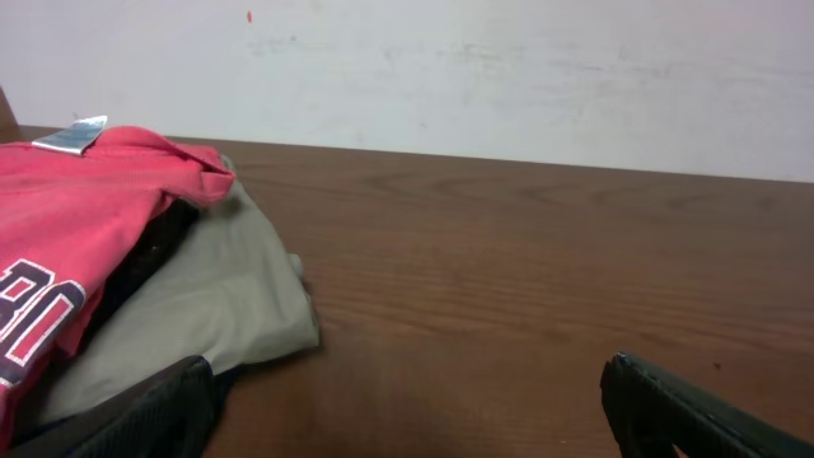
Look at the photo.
**Question:** Judging by the camera view, is the garment at pixel (80, 202) farther away than 0.5m from the gripper's fingertips, straight-line? Answer yes or no.
**Answer:** No.

**Question:** Pick the fabric at pixel (219, 307) as your reference: is the garment at pixel (80, 202) to the left or to the right in the frame?
**Answer:** Left.

**Question:** Using the garment at pixel (80, 202) as the origin, is the fabric at pixel (219, 307) up or down along the image's vertical axis?
**Answer:** Down.

